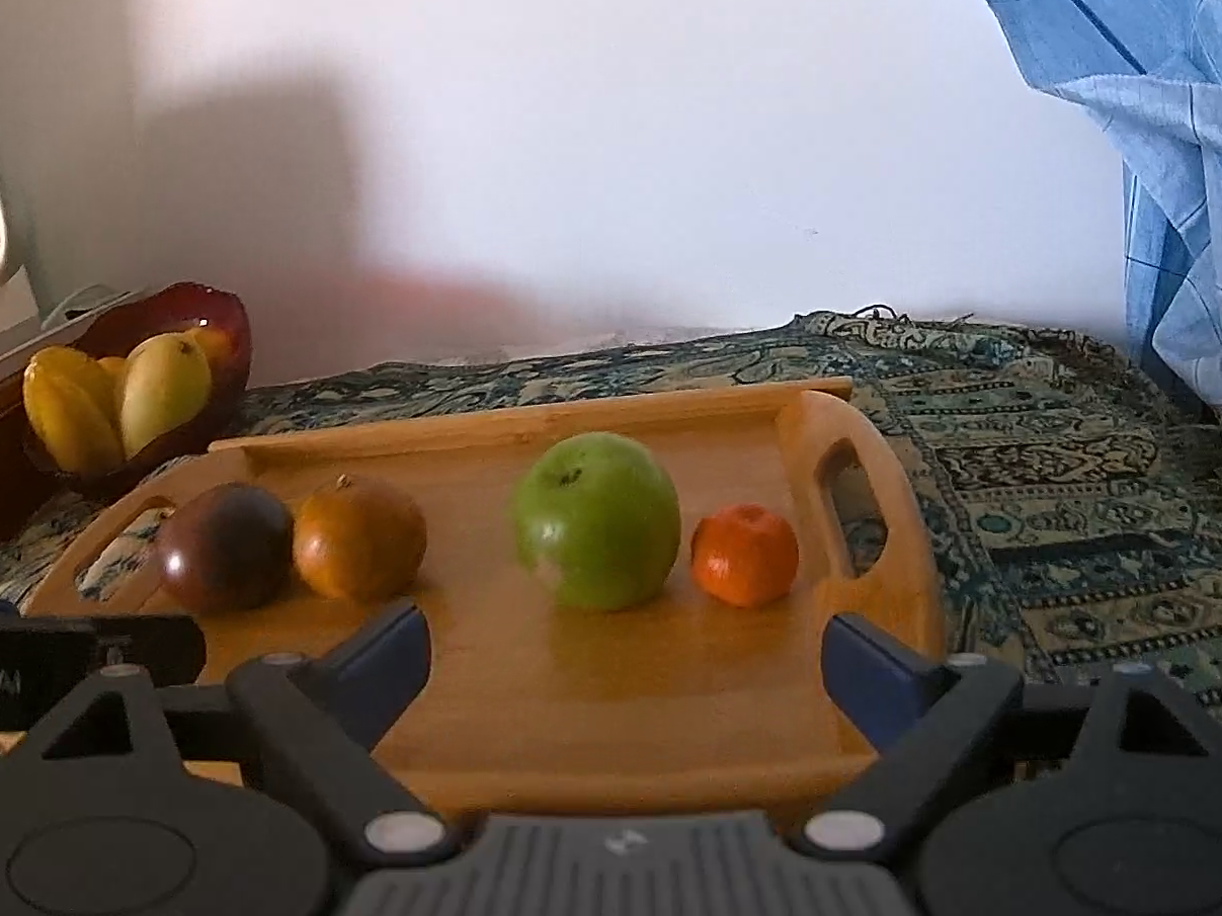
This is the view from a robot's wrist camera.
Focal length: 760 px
<question>If a vertical line swept across the image from right to left, which would it hit last: the mango or the small tangerine at x=744, y=555? Answer in JSON.</question>
<answer>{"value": "the mango"}</answer>
<question>If this photo were rotated 180 degrees, which side would the mango be on, right or left? Answer in JSON.</question>
<answer>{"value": "right"}</answer>
<question>On a centred gripper, which side is a bumper pad against the yellow starfruit least needed, right or left? Answer in JSON.</question>
<answer>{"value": "right"}</answer>
<question>To separate the small tangerine at x=744, y=555 from the yellow starfruit by inserting the gripper between them, on which side of the yellow starfruit does it enter in the image, left or right? Answer in JSON.</question>
<answer>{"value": "right"}</answer>
<question>An instruction says 'move ___ from the green apple to reach the dark purple fruit at x=225, y=547' in the camera's view. Which word would make it wrong, right or left? Answer in JSON.</question>
<answer>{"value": "right"}</answer>
<question>Would a hand coming straight in from the right edge of the frame pass the dark purple fruit at x=225, y=547's horizontal position before reaching the green apple's? Answer in JSON.</question>
<answer>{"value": "no"}</answer>
